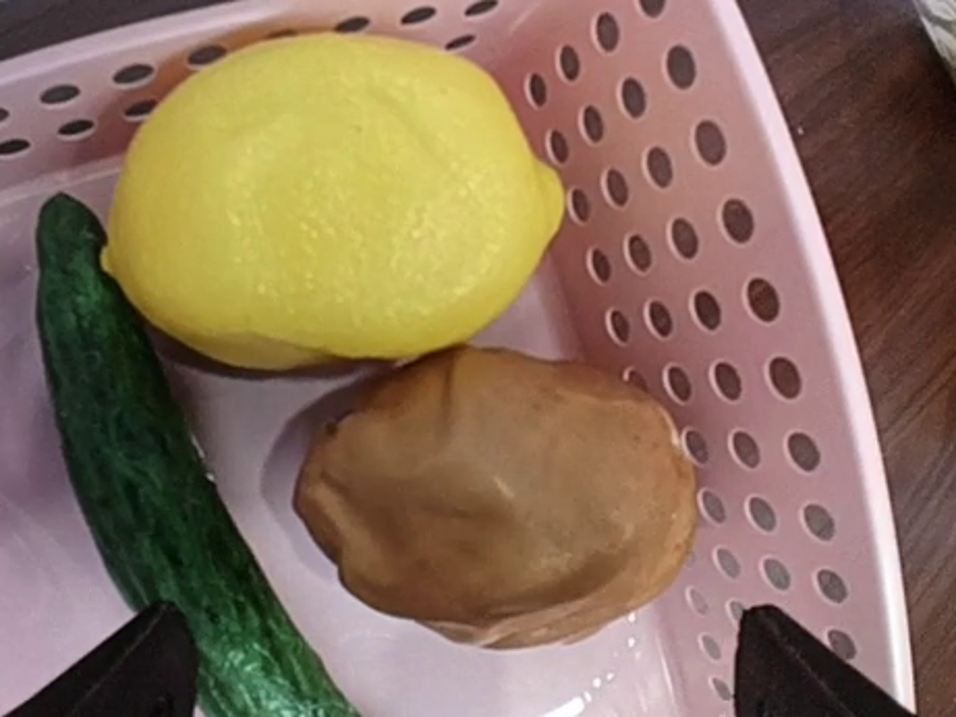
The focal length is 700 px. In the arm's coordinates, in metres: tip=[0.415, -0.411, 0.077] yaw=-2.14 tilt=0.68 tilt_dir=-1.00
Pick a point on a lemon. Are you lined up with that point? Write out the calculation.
Lemon: pixel (336, 195)
Spot straight below the gripper: (430, 619)
Error right in the image ≈ -0.019 m
Error up in the image ≈ 0.070 m
Image right, in the arm's axes = (cos(yaw), sin(yaw)) = (cos(-2.14), sin(-2.14)) = (-0.539, -0.842)
Image up, in the arm's axes = (-sin(yaw), cos(yaw)) = (0.842, -0.539)
Move = error right * image right + error up * image up = -0.019 * (-0.539, -0.842) + 0.070 * (0.842, -0.539) = (0.069, -0.022) m
Goal = tip + move = (0.415, -0.411) + (0.069, -0.022) = (0.484, -0.433) m
Distance to move = sqrt(0.069^2 + (-0.022)^2) = 0.072 m
Lined up (within 0.02 m)? 0.072 >= 0.02, so no
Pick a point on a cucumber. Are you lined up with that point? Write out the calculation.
Cucumber: pixel (160, 523)
Spot straight below the gripper: (430, 619)
Error right in the image ≈ -0.047 m
Error up in the image ≈ 0.014 m
Image right, in the arm's axes = (cos(yaw), sin(yaw)) = (cos(-2.14), sin(-2.14)) = (-0.539, -0.842)
Image up, in the arm's axes = (-sin(yaw), cos(yaw)) = (0.842, -0.539)
Move = error right * image right + error up * image up = -0.047 * (-0.539, -0.842) + 0.014 * (0.842, -0.539) = (0.037, 0.032) m
Goal = tip + move = (0.415, -0.411) + (0.037, 0.032) = (0.452, -0.379) m
Distance to move = sqrt(0.037^2 + 0.032^2) = 0.049 m
Lined up (within 0.02 m)? 0.049 >= 0.02, so no
